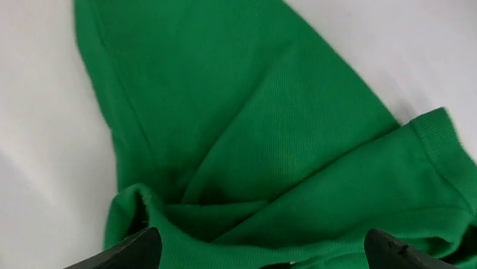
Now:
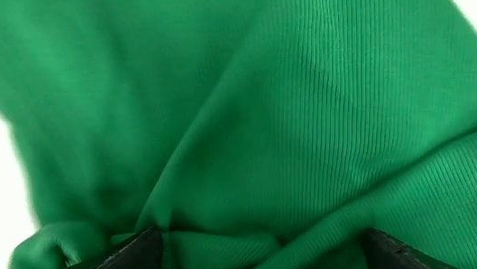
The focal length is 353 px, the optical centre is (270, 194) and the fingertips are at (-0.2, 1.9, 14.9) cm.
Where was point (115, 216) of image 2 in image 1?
[174, 188]
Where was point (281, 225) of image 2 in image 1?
[270, 190]
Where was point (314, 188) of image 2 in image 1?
[292, 166]
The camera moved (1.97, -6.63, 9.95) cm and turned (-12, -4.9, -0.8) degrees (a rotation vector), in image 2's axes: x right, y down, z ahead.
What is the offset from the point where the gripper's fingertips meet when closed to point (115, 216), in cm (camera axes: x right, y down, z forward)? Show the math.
Same point in image 1: (174, 188)
Lens distortion: small
Without the rotation = (174, 188) rotated by (12, 4.9, 0.8) degrees = (204, 112)
Shift in y = 112 - 216 = -104 px
Pixels from centre = 112 - 194 = -82 px
Depth = (focal length · move down - pixels from centre · move ahead) / shift = (353 · (-6.63) - (-82) · 9.95) / (-104) = (-2340.39 - (-815.9)) / (-104) = -1524.49 / (-104) = 14.7 cm
Right of the camera = (x - centre x) · depth / focal length = (115 - 270) · 14.7 / 353 = -6.5 cm
Down from the camera = (y - centre y) · depth / focal length = (216 - 194) · 14.7 / 353 = 0.9 cm
Offset = (right, down, depth) - fingertips = (-6.5, 0.9, 14.7) - (-0.2, 1.9, 14.9) = (-6.3, -1.0, -0.2) cm
If I closed now, would that point be between the fingertips? no
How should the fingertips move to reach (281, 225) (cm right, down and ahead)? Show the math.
Same point in image 1: (270, 190)
Lens distortion: small
Without the rotation = (270, 190) rotated by (12, 4.9, 0.8) degrees = (301, 115)
Shift in y = 115 - 225 = -110 px
Pixels from centre = 115 - 194 = -79 px
Depth = (focal length · move down - pixels from centre · move ahead) / shift = (353 · (-6.63) - (-79) · 9.95) / (-110) = (-2340.39 - (-786.05)) / (-110) = -1554.34 / (-110) = 14.1 cm
Right of the camera = (x - centre x) · depth / focal length = (281 - 270) · 14.1 / 353 = 0.4 cm
Down from the camera = (y - centre y) · depth / focal length = (225 - 194) · 14.1 / 353 = 1.2 cm
Offset = (right, down, depth) - fingertips = (0.4, 1.2, 14.1) - (-0.2, 1.9, 14.9) = (0.6, -0.7, -0.8) cm
If I closed now, would that point be between the fingertips? maybe
